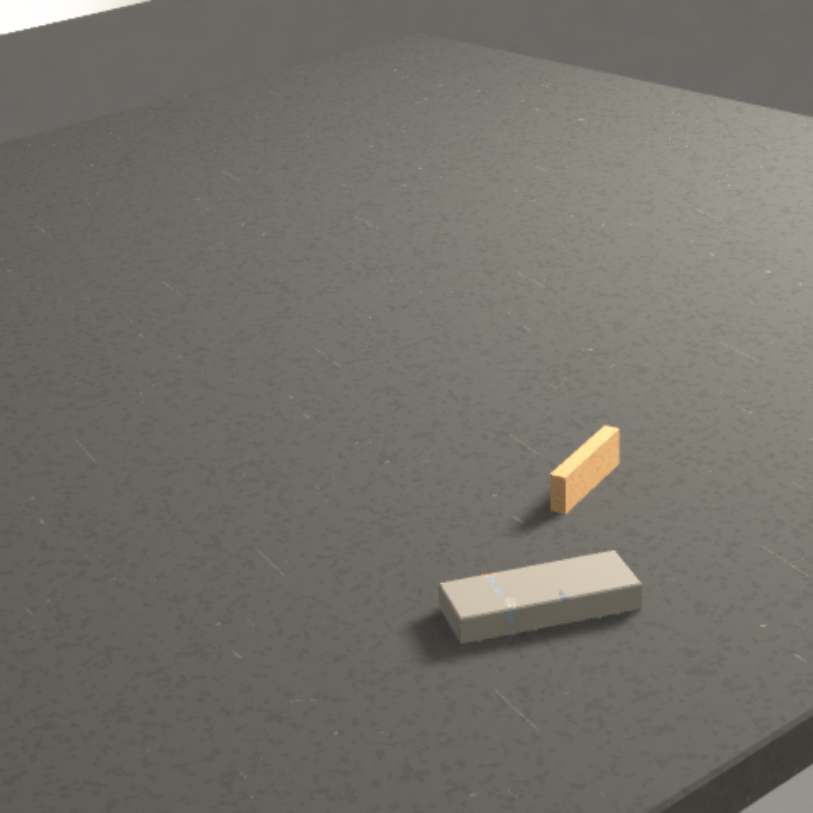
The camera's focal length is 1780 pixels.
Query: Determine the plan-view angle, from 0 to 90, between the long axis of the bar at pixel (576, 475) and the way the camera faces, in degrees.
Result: 33
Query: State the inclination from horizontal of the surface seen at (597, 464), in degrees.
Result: 90
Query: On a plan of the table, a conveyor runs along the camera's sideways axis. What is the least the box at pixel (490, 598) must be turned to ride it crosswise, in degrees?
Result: 75
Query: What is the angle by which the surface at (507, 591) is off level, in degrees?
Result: 0
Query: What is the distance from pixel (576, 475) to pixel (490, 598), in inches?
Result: 4.9
